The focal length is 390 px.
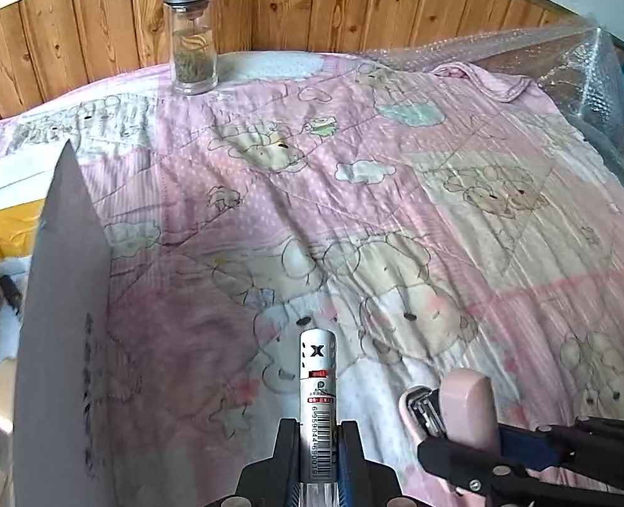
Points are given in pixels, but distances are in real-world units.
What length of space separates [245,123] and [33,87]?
0.408m

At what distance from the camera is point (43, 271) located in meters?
0.163

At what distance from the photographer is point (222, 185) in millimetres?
378

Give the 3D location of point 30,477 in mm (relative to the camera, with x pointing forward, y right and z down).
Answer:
(101, -110, 79)

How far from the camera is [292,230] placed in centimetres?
34.2

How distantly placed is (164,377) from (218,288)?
82 mm

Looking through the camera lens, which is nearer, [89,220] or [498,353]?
[89,220]

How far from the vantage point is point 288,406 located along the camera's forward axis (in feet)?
0.781

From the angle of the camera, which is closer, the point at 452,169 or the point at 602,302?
the point at 602,302

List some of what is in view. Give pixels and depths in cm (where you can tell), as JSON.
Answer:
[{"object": "glass jar", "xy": [192, 45]}, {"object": "pink quilt", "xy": [444, 232], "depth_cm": 36.2}]

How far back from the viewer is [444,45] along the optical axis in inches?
24.09

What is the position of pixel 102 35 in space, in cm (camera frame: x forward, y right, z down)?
(48.1, -32.2, -36.4)

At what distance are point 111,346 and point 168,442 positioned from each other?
0.089 metres

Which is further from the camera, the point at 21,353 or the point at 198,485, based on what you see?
the point at 198,485

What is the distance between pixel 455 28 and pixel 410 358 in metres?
0.641

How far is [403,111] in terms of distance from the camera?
52.6 cm

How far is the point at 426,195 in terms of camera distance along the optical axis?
0.398m

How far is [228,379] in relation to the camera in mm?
247
